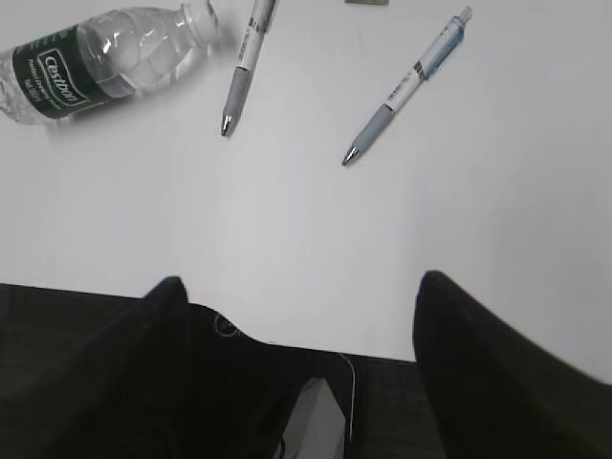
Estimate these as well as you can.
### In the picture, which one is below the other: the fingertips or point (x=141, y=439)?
point (x=141, y=439)

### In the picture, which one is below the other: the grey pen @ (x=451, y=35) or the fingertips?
the fingertips

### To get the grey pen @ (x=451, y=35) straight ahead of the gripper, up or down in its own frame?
up

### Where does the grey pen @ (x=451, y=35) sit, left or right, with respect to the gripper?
right

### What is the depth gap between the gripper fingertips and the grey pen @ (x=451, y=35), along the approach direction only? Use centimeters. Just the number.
26.3

